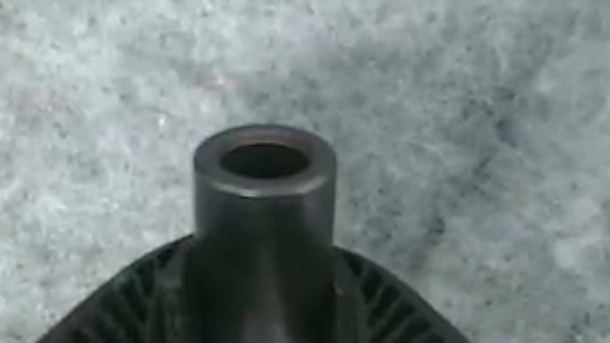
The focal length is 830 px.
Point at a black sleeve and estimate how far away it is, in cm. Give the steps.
Location: (266, 329)
Endpoints: (192, 268), (333, 263)
Size in the image = √((333 - 192)² + (268 - 263)²) = 141 px
Actual size ≈ 2.0 cm
Distance = focal length × actual size / size in the image = 830 × 2.0 / 141 = 11.8 cm
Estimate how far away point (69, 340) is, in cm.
10.2
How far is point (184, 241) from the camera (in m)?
0.127
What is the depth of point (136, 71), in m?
0.135
